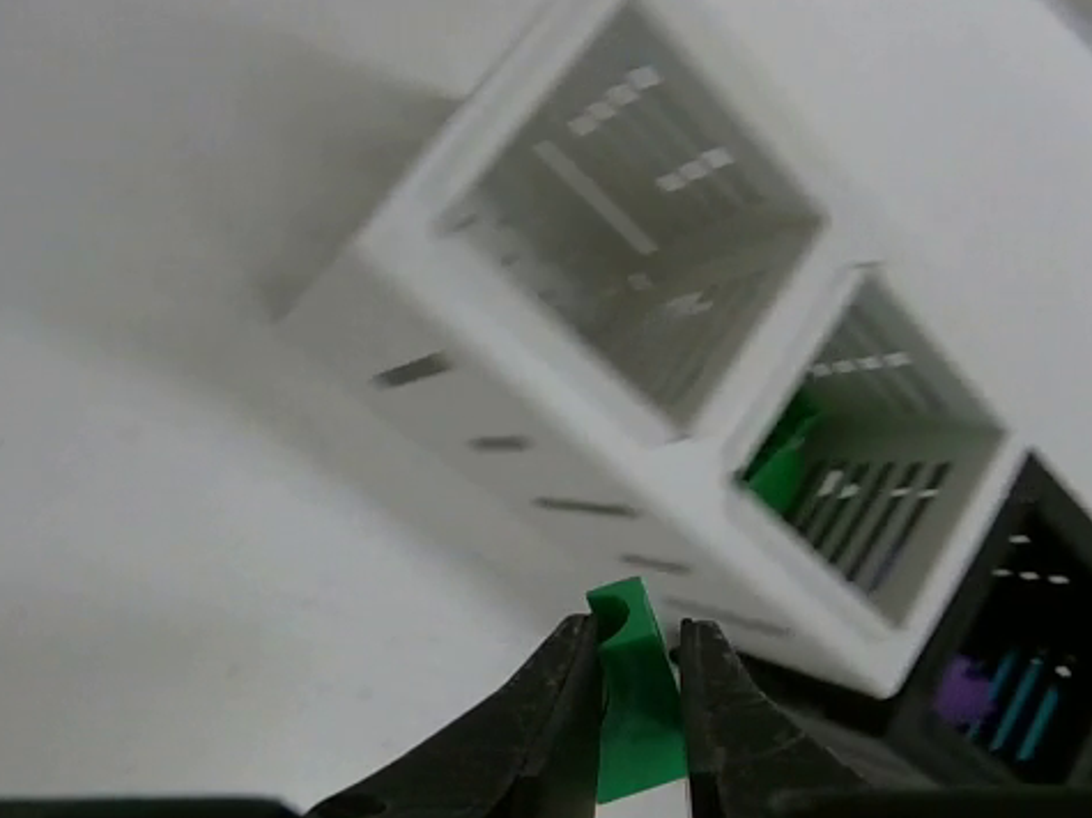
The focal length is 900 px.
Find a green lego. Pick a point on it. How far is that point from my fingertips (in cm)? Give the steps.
Where the fingertips would meet: pixel (637, 637), depth ≈ 14.9 cm
Green lego: pixel (633, 718), depth ≈ 14.0 cm
Ahead = object depth − fingertip depth = 14.0 − 14.9 = -0.9 cm
Right of the fingertips ≈ 0.0 cm
Down from the fingertips ≈ 1.2 cm
Distance = √(ahead² + right² + down²) = √((-0.9)² + 0.0² + 1.2²) = 1.5 cm
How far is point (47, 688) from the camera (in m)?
0.27
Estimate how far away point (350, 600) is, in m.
0.31
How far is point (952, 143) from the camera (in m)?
0.44
